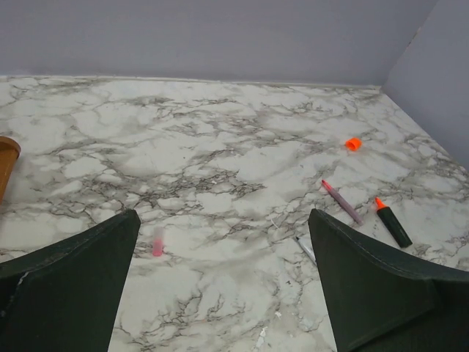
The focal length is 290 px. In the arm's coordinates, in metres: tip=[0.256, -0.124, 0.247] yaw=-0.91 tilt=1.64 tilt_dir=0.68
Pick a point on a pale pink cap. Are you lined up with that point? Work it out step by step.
Pale pink cap: at (157, 247)
Where the gripper would land if it went straight down: (179, 341)
Offset right in the image: about -0.045 m
Offset up in the image: about 0.110 m
Image right, in the arm's axes = (cos(yaw), sin(yaw)) = (cos(-0.91), sin(-0.91)) = (0.614, -0.790)
Image up, in the arm's axes = (-sin(yaw), cos(yaw)) = (0.790, 0.614)
Move = offset right * image right + offset up * image up = -0.045 * (0.614, -0.790) + 0.110 * (0.790, 0.614) = (0.059, 0.103) m
Goal = tip + move = (0.256, -0.124) + (0.059, 0.103) = (0.315, -0.021) m
Distance to move = sqrt(0.059^2 + 0.103^2) = 0.119 m
Lined up (within 0.02 m)? 0.119 >= 0.02, so no
